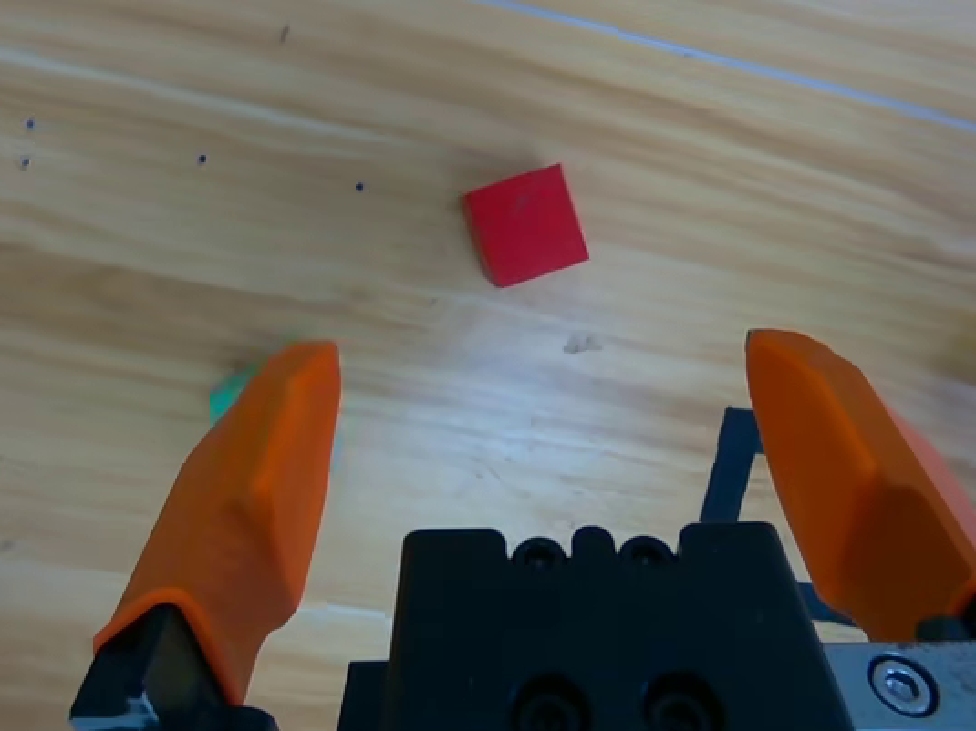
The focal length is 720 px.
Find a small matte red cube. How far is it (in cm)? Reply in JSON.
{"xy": [524, 225], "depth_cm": 28.1}
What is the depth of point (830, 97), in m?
0.33
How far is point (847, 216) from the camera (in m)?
0.34
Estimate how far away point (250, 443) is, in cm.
10.4
